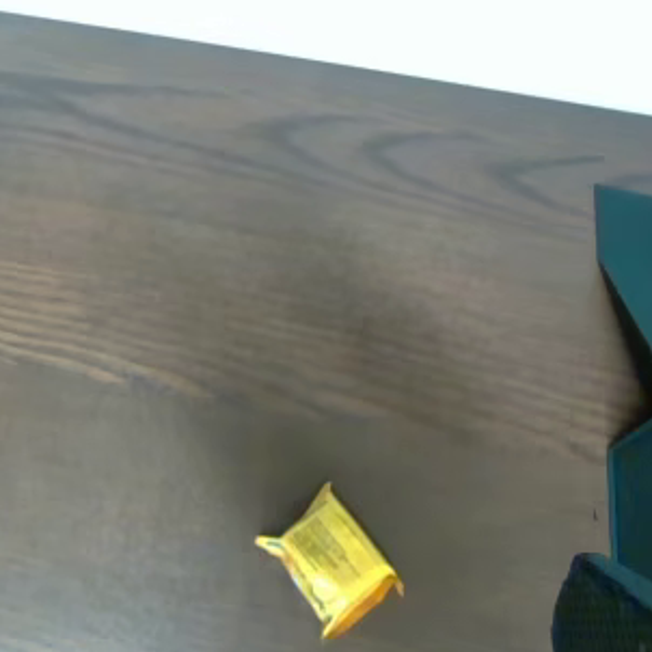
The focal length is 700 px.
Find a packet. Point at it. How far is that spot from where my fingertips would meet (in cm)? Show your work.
Where the fingertips would meet: at (222, 585), depth ≈ 9.5 cm
Packet: at (342, 573), depth ≈ 39.8 cm
Forward = object depth - fingertip depth = 39.8 - 9.5 = 30.3 cm
Right of the fingertips ≈ 6.5 cm
Down from the fingertips ≈ 10.0 cm
Straight-line distance = √(forward² + right² + down²) = √(30.3² + 6.5² + 10.0²) = 32.6 cm
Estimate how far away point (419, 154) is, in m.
0.593
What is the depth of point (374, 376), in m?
0.490
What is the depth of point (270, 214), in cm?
55.2
